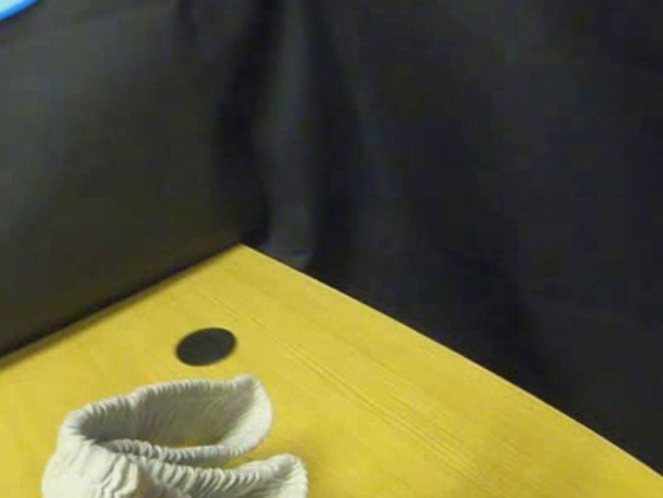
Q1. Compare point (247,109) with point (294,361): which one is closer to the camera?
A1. point (294,361)

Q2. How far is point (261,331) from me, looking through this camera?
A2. ~50.6 centimeters

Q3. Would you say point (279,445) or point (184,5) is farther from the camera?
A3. point (184,5)

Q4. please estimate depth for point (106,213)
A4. ~49.7 centimeters

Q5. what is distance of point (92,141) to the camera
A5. ~46.9 centimeters

